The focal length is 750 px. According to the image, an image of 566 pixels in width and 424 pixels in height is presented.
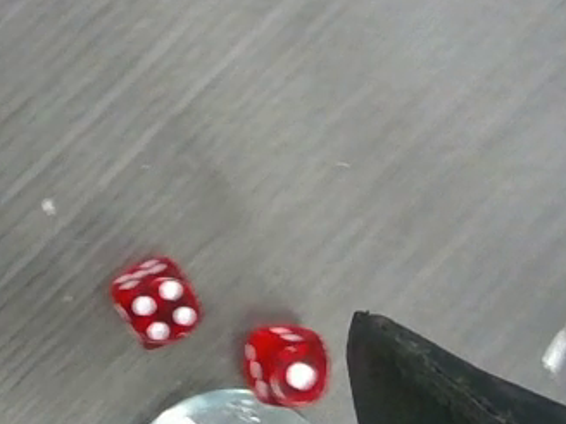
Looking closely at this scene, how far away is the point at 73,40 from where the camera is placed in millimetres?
181

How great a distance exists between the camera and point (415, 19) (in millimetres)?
217

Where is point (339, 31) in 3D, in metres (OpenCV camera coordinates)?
(0.014, -0.049, 0.208)

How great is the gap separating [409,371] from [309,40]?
114mm

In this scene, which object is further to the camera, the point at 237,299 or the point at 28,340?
the point at 237,299

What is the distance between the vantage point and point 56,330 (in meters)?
0.185

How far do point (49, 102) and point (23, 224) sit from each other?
0.103 feet

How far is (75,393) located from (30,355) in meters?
0.016

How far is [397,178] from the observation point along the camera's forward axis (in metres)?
0.220

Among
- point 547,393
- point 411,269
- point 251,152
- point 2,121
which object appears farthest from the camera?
point 547,393

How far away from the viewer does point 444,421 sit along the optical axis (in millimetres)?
103

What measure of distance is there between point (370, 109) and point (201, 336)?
7.8cm

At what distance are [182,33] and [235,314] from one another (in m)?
0.076

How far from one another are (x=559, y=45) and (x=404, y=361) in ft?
0.496

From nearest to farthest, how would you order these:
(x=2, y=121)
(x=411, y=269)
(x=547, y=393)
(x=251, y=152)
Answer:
(x=2, y=121) → (x=251, y=152) → (x=411, y=269) → (x=547, y=393)

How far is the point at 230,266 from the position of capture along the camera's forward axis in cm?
20.2

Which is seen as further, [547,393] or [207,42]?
[547,393]

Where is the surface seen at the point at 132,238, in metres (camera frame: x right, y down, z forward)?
(-0.040, 0.007, 0.191)

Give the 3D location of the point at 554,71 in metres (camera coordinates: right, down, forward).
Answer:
(0.079, -0.041, 0.237)

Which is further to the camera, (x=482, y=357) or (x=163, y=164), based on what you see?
(x=482, y=357)

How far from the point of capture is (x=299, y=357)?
195mm

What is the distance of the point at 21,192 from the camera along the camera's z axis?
0.587 ft

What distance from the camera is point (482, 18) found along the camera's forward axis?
22.5cm
